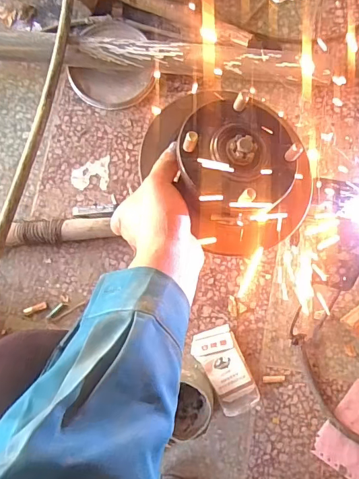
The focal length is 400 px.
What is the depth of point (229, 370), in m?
0.595
